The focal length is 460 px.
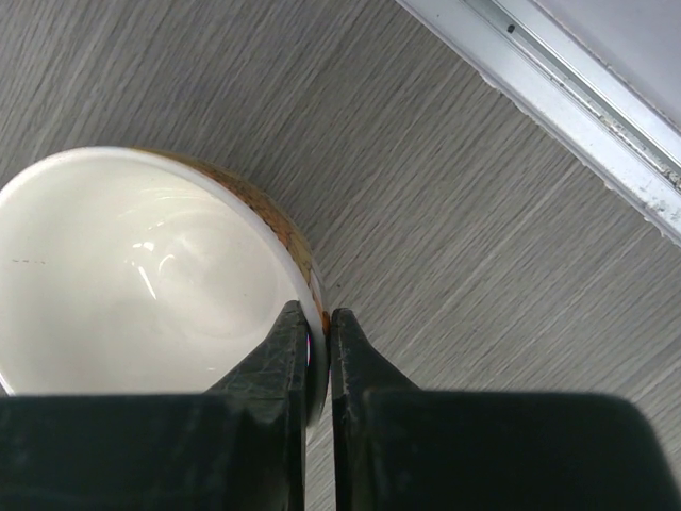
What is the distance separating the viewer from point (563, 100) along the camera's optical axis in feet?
0.623

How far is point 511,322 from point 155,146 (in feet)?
0.536

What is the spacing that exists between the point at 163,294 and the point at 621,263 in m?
0.180

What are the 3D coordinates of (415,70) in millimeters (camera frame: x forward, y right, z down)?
(171, 28, -68)

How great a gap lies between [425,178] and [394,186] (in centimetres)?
1.2

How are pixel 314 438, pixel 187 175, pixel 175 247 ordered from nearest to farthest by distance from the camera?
pixel 187 175
pixel 175 247
pixel 314 438

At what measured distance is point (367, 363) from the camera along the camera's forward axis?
0.095 m

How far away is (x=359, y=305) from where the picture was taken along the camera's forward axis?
19.6cm

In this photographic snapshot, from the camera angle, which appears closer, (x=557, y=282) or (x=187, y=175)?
(x=187, y=175)

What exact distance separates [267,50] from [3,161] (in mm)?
126

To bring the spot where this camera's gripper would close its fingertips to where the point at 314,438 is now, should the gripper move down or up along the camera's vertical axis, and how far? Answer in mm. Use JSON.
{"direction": "down", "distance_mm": 67}

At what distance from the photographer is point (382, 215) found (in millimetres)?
186

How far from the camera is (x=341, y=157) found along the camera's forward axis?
0.181m

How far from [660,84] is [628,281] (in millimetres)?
79

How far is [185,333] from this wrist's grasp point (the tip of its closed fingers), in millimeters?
63

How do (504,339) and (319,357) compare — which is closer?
(319,357)

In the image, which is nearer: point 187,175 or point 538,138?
point 187,175

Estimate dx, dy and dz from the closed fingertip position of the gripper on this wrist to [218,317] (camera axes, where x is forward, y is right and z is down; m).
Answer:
(0.029, -0.041, 0.004)

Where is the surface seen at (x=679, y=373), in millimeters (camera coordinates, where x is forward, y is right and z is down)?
(192, 141, 49)

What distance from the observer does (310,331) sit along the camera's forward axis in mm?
121

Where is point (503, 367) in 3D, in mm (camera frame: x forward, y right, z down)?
(198, 70, 48)

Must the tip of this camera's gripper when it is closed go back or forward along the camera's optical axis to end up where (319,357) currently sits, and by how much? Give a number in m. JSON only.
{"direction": "back", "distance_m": 0.029}

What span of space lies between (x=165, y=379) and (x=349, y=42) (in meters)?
0.144

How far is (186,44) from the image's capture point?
17.5cm

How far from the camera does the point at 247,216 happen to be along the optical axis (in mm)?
114

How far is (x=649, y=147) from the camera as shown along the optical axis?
191mm

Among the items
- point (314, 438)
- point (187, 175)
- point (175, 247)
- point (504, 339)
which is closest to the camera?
point (187, 175)
